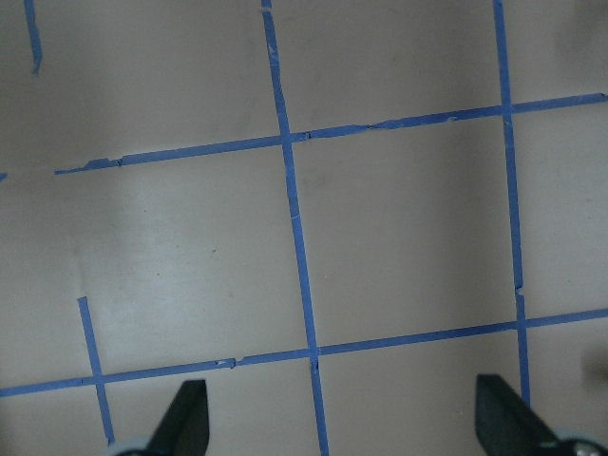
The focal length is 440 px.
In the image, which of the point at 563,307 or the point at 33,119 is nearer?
the point at 33,119

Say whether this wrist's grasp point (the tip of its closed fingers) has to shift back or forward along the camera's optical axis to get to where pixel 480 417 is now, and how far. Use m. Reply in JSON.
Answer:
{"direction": "back", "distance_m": 0.019}

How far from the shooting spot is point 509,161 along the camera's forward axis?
1.565 feet

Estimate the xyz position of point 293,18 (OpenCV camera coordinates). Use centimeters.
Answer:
(-1.3, -21.5, 45.4)

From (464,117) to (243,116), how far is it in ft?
0.768

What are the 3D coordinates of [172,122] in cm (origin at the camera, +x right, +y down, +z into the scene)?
(-14.1, -11.2, 46.8)

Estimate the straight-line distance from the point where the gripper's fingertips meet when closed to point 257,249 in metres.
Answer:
0.336

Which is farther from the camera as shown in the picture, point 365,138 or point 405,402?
point 405,402

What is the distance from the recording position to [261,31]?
0.455 m

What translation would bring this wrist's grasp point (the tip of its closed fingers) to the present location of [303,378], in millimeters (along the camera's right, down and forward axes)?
(-15, 117, 351)

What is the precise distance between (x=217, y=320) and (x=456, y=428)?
31.0 centimetres

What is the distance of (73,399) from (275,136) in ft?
1.253

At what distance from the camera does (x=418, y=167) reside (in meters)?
0.477

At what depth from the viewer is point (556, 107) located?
0.469 meters

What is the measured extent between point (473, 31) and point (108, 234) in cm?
44.4

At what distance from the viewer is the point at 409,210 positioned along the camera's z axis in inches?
19.05

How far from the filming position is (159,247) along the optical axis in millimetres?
487

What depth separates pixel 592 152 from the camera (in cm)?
47.7

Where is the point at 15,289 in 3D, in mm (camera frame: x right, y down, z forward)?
(-324, 68, 492)

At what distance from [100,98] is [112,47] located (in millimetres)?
53

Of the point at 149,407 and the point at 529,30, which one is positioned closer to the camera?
the point at 529,30

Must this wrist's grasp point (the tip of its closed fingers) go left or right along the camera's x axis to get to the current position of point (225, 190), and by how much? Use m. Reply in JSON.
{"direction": "left", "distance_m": 0.099}

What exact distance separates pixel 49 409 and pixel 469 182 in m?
0.545

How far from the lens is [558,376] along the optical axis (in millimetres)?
515

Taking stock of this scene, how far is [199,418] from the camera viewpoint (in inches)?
5.35
